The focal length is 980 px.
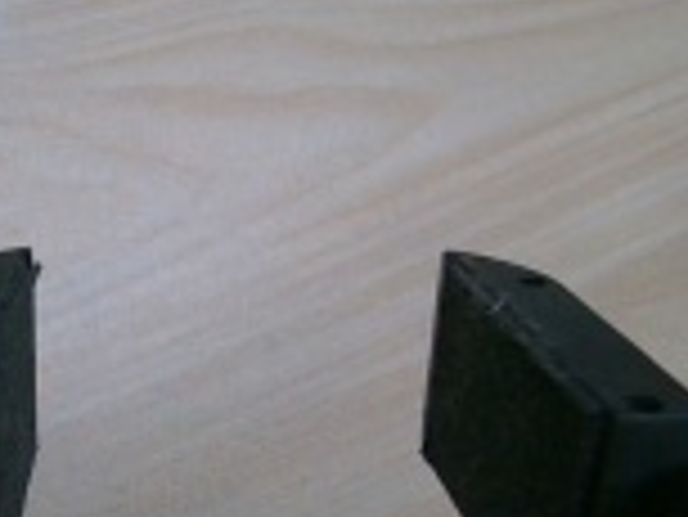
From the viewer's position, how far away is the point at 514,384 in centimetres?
9.5

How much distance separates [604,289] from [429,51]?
0.212 ft

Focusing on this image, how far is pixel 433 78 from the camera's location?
0.223m

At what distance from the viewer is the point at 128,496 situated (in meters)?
0.149

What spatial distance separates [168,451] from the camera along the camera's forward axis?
0.511 ft

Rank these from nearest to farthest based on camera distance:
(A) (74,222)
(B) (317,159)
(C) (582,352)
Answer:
(C) (582,352) → (A) (74,222) → (B) (317,159)

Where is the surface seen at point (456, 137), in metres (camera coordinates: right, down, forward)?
(0.023, -0.025, 0.217)

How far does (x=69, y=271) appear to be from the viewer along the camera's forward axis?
165 mm

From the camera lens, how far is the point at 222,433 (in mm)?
161

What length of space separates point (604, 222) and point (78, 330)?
4.59 inches

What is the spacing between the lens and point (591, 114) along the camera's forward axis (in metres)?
0.236

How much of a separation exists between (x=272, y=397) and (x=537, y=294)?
0.075 m

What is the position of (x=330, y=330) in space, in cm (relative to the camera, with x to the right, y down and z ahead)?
(-0.3, 1.3, 17.9)

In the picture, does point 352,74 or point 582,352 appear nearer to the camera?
point 582,352

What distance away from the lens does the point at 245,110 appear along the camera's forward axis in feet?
0.653

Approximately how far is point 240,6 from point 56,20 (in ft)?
0.134

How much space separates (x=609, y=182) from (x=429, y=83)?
4.4 cm

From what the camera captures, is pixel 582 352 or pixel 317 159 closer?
pixel 582 352

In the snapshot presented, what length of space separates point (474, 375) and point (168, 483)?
6.8 centimetres

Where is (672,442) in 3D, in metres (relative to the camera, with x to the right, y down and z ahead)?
(0.026, 0.015, 0.082)

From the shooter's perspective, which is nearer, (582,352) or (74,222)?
(582,352)

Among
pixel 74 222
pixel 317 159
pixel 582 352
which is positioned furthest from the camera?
pixel 317 159

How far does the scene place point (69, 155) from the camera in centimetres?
17.8
